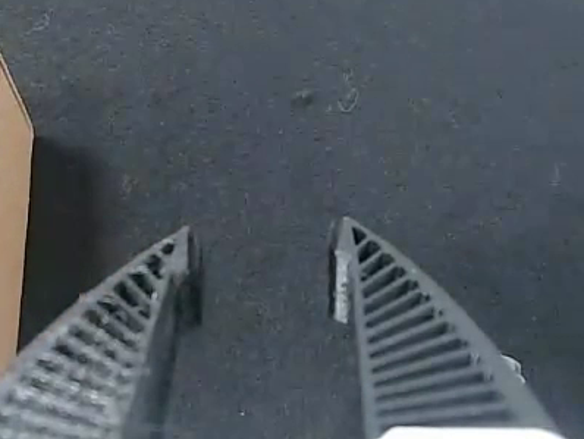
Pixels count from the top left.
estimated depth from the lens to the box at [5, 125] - 24.2 cm
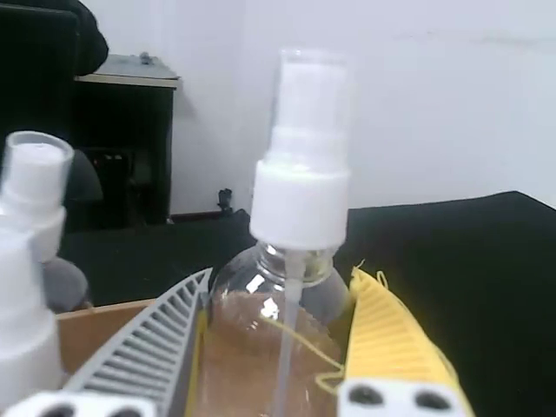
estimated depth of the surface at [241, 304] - 10.6 cm
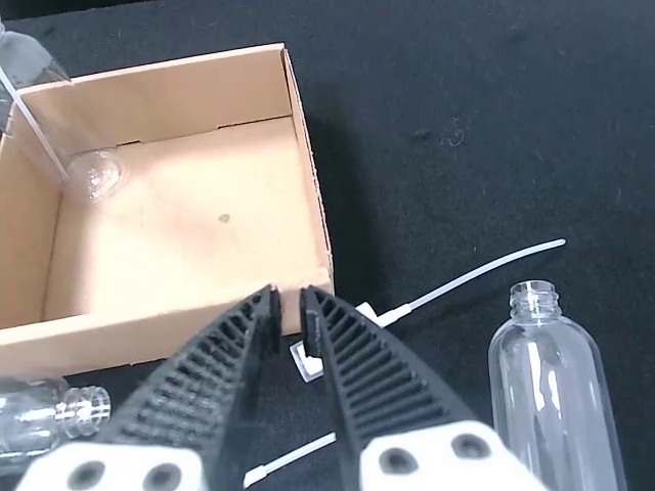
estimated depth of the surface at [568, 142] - 26.8 cm
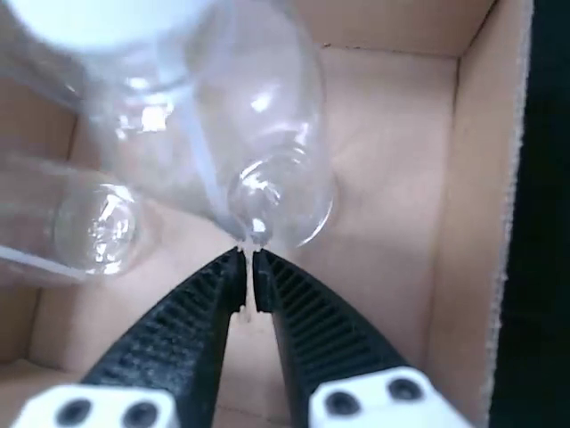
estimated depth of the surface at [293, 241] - 14.7 cm
